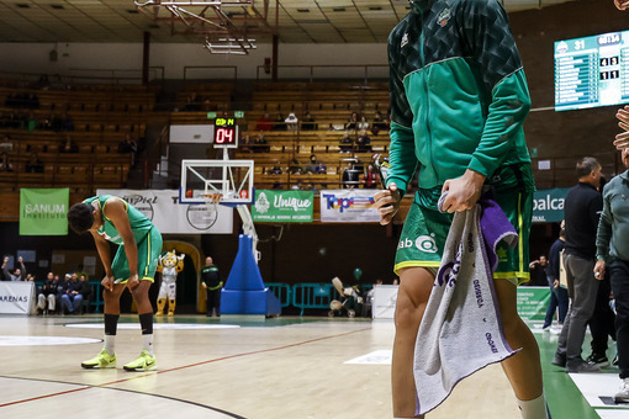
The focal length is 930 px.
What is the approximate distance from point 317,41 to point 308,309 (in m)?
9.15

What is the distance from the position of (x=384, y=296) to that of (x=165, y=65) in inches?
520

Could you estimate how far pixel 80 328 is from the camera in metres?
16.2

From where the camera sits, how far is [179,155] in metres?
28.9

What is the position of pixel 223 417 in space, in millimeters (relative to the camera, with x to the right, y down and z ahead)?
(-477, 1110, 5114)

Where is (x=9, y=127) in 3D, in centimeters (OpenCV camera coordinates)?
(-924, -253, 2926)

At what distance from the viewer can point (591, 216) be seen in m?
7.97

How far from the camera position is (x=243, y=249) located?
21748 millimetres

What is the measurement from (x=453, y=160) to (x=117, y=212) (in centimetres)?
519

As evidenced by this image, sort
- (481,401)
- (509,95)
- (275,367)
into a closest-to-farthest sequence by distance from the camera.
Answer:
(509,95) → (481,401) → (275,367)

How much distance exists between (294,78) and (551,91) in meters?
9.82

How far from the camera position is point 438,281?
2.95 meters

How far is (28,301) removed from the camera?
76.3 feet

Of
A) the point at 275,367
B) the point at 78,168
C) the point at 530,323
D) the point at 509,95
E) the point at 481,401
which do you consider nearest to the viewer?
the point at 509,95

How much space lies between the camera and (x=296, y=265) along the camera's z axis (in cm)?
2872

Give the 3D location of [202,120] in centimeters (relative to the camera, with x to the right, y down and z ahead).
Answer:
(-337, -274, 2867)

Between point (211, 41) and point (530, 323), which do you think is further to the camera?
point (211, 41)

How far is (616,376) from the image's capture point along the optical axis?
7.68m

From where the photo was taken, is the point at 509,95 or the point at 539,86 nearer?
the point at 509,95

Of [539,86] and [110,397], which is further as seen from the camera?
[539,86]

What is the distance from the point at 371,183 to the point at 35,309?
8.98 meters

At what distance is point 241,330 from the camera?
51.6ft

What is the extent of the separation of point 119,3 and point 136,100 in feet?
12.7
